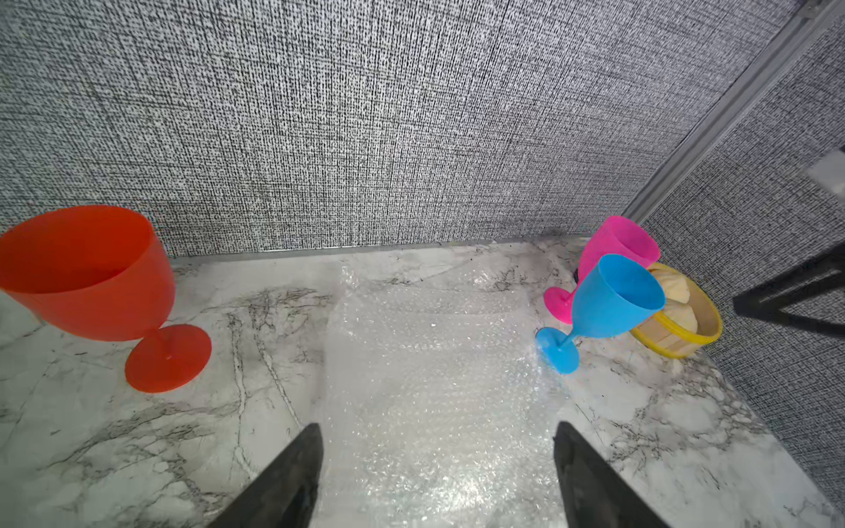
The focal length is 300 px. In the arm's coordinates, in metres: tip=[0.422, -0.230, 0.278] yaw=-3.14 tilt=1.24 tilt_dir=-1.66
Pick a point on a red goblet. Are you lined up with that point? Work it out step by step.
Red goblet: pixel (91, 274)
Spot straight below the gripper: (359, 521)
Gap right in the picture ≈ -0.246 m
Gap up in the picture ≈ 0.131 m
Picture right, in the arm's axes = (cos(yaw), sin(yaw)) = (cos(-3.14), sin(-3.14)) = (-1.000, -0.002)
Picture up, in the arm's axes = (-sin(yaw), cos(yaw)) = (0.002, -1.000)
Move = gap right × picture right + gap up × picture up = -0.246 × (-1.000, -0.002) + 0.131 × (0.002, -1.000) = (0.246, -0.131) m
Goal = tip + move = (0.422, -0.230) + (0.246, -0.131) = (0.668, -0.361) m
Distance to move = √(0.246² + (-0.131)²) = 0.279 m
Lined up (within 0.02 m)? 0.279 ≥ 0.02, so no
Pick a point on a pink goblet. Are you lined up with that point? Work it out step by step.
Pink goblet: pixel (612, 242)
Spot straight below the gripper: (359, 521)
Gap right in the picture ≈ 0.277 m
Gap up in the picture ≈ 0.270 m
Picture right, in the arm's axes = (cos(yaw), sin(yaw)) = (cos(-3.14), sin(-3.14)) = (-1.000, -0.002)
Picture up, in the arm's axes = (-sin(yaw), cos(yaw)) = (0.002, -1.000)
Move = gap right × picture right + gap up × picture up = 0.277 × (-1.000, -0.002) + 0.270 × (0.002, -1.000) = (-0.276, -0.271) m
Goal = tip + move = (0.422, -0.230) + (-0.276, -0.271) = (0.146, -0.501) m
Distance to move = √((-0.276)² + (-0.271)²) = 0.387 m
Lined up (within 0.02 m)? 0.387 ≥ 0.02, so no
